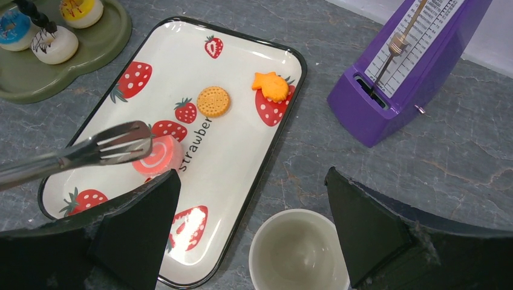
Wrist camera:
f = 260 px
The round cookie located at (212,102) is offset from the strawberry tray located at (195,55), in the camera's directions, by 3.6 cm to the right, 8.3 cm down and 4.7 cm back.
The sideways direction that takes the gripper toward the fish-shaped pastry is right.
